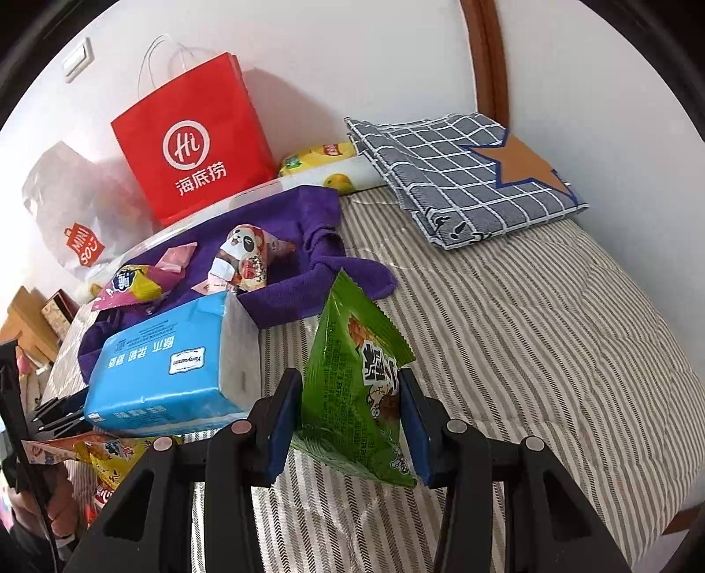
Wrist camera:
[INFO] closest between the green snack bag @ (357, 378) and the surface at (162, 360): The green snack bag @ (357, 378)
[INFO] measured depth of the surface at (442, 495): 4.6 inches
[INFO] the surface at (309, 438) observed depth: 3.7 inches
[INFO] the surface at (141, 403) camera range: 5.1 inches
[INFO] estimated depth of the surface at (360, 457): 3.6 inches
